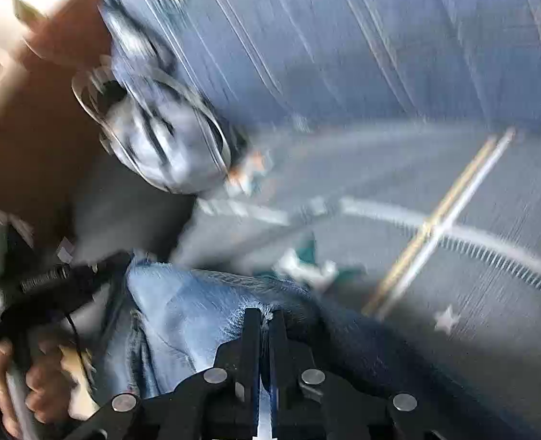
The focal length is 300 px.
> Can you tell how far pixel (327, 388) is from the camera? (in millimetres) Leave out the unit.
70
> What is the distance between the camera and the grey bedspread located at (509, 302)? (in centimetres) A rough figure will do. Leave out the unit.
13
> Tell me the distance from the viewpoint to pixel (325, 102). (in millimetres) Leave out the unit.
308
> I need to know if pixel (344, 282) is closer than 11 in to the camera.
yes
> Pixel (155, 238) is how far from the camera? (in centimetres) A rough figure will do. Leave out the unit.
44
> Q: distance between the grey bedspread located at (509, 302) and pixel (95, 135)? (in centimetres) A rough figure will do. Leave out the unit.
75
